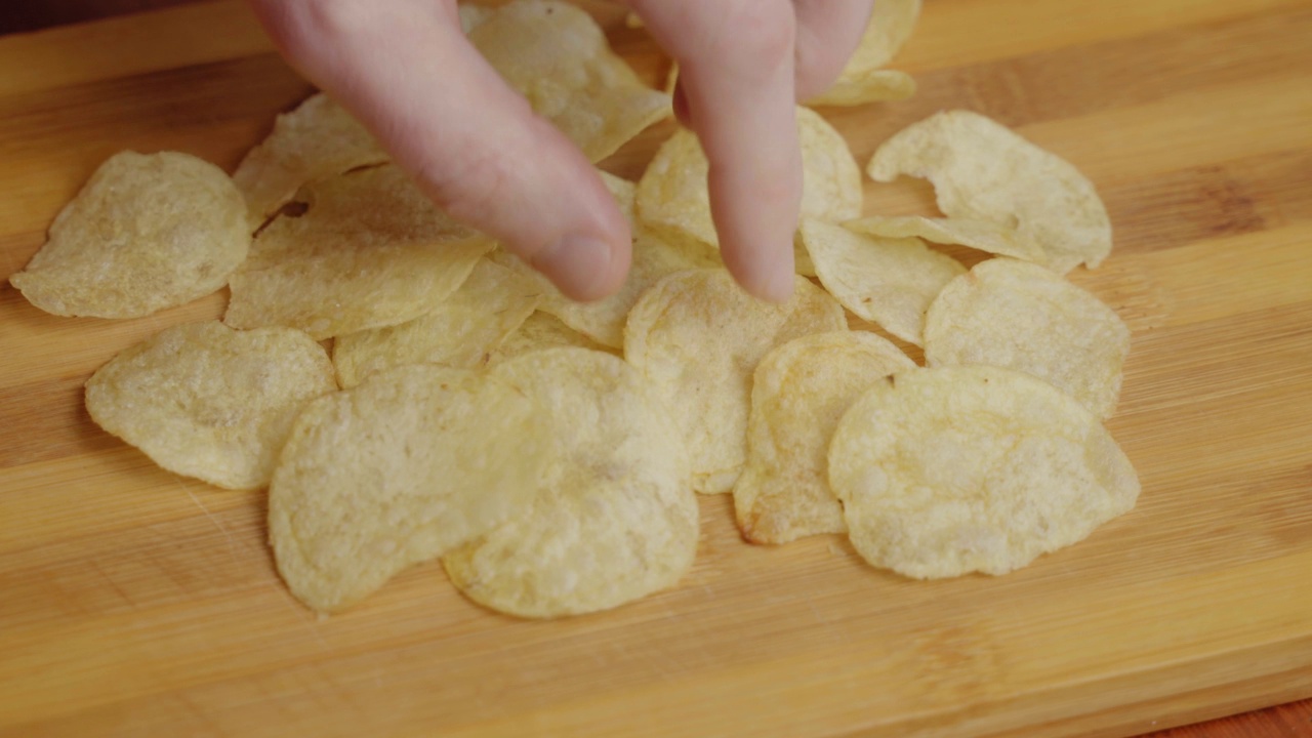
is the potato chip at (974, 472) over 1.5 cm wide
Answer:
Yes.
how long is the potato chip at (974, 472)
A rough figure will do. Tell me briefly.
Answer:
I'd say 5 cm.
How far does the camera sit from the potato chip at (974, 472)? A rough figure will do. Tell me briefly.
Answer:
Around 32 cm.
